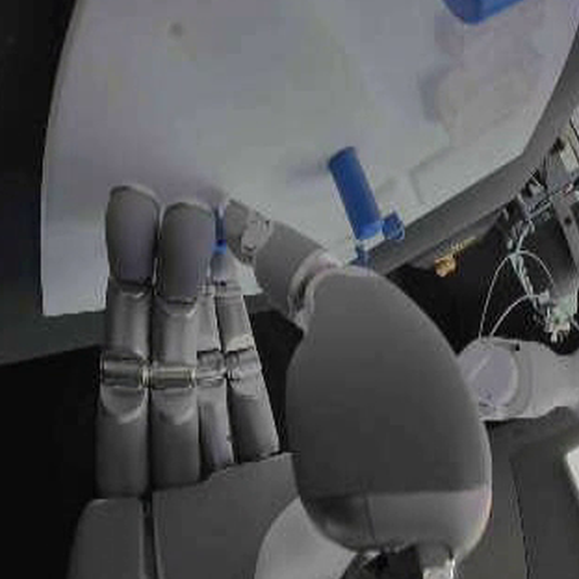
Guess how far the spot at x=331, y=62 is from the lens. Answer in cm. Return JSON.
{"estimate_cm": 8.7}
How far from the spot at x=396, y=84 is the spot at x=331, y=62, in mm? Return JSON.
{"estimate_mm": 43}
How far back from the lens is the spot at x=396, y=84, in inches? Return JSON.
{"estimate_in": 4.2}
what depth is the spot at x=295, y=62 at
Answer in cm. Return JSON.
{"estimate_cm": 8.2}
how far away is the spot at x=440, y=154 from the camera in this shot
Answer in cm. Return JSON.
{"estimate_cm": 18.4}
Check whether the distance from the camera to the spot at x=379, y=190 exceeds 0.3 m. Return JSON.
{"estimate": false}
